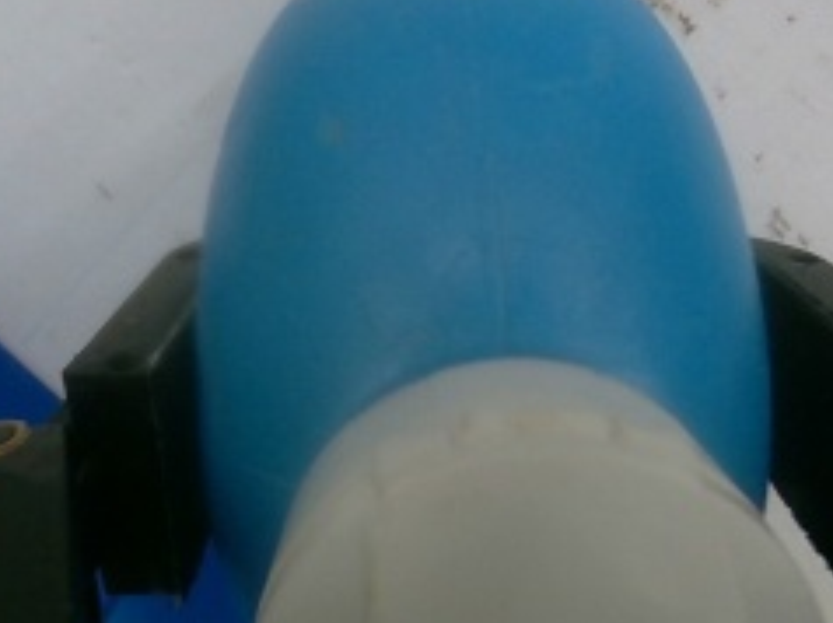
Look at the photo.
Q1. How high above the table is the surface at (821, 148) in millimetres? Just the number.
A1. 0

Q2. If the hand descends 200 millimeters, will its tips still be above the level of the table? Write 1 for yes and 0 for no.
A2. 0

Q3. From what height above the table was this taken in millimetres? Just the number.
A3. 222

